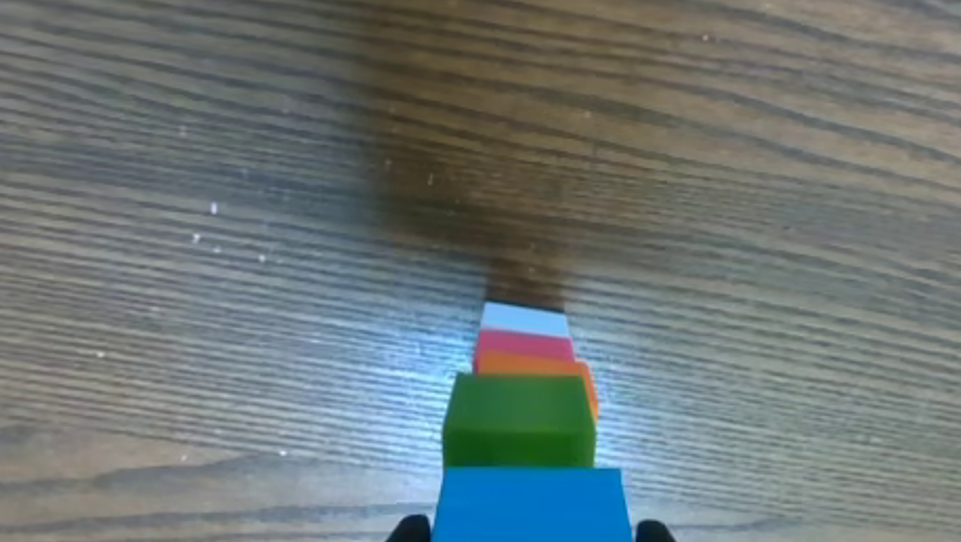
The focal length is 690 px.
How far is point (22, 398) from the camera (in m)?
0.221
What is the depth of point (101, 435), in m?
0.225
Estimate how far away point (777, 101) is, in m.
0.197
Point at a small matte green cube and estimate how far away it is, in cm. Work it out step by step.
Position in the image: (519, 423)
Endpoints: (445, 420), (592, 420)
Apparent span = 592 - 445 = 147 px
Actual span ≈ 2.6 cm
Distance from the camera = focal length * actual span / apparent span = 690 * 2.6 / 147 = 12.2 cm
